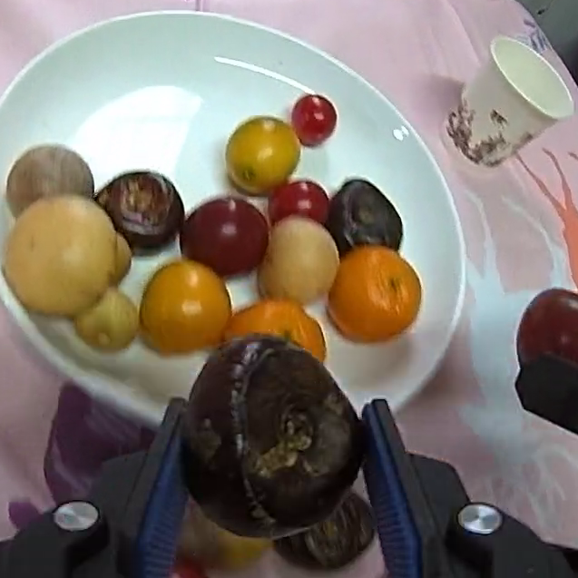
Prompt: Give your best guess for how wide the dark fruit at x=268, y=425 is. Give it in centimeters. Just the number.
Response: 3.7

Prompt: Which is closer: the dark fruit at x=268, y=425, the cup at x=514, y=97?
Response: dark fruit

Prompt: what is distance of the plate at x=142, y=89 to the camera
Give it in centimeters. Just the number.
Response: 29.8

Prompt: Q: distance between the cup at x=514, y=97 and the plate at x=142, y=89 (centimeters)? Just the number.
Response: 22.9

